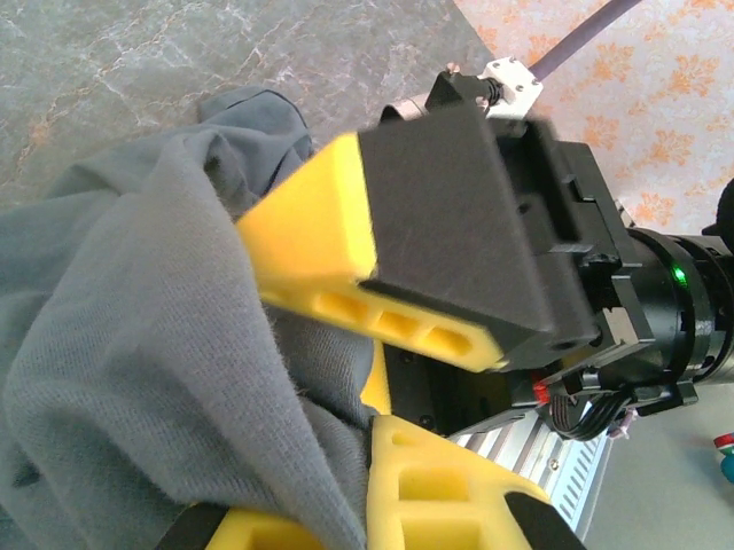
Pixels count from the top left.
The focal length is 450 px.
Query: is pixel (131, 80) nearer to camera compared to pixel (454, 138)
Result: No.
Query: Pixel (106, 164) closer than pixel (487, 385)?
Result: No.
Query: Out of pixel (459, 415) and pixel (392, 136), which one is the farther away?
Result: Pixel (459, 415).
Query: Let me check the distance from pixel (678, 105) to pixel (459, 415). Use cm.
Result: 63.3 cm.
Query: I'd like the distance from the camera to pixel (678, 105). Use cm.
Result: 58.4 cm.
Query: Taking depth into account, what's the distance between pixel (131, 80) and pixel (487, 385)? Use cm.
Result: 33.3 cm.
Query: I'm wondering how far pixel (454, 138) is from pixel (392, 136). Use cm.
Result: 1.4 cm.
